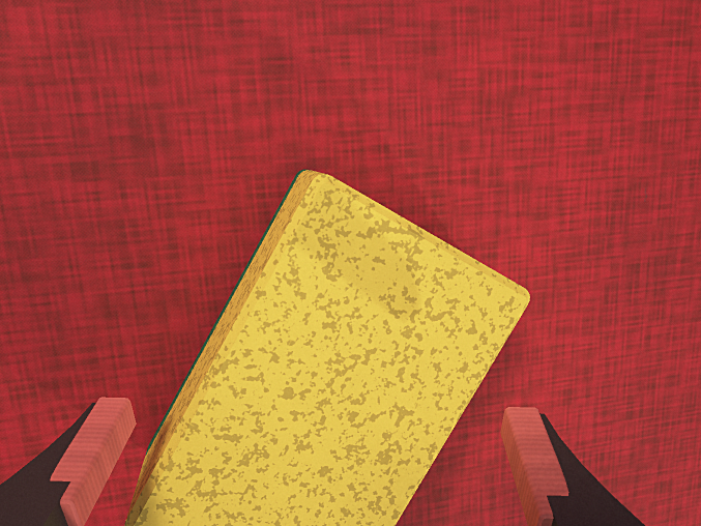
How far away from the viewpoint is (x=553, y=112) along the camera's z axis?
0.169 m

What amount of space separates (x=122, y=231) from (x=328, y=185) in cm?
6.7

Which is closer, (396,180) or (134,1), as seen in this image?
(134,1)

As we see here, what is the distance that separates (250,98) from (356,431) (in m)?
0.095

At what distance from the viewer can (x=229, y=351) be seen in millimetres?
124

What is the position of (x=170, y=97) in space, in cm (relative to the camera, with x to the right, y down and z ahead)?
(-4.9, -4.5, 14.5)

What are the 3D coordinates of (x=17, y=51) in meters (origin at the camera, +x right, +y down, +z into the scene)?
(-0.086, -0.054, 0.136)

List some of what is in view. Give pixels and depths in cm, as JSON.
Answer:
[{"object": "sponge", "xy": [324, 379], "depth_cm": 13.0}]

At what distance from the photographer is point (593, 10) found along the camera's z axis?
16.5 centimetres

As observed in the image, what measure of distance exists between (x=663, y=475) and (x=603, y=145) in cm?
13.2

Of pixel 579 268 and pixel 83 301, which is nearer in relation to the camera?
pixel 83 301

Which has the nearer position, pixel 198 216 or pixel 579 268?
pixel 198 216

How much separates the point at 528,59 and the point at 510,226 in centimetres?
5.1

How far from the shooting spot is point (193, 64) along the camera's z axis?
0.475 feet

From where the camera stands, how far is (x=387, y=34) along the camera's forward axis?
15.4 cm

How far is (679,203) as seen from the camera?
0.185 meters

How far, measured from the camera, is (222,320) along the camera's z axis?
0.483 feet

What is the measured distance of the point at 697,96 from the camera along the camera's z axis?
7.03 inches
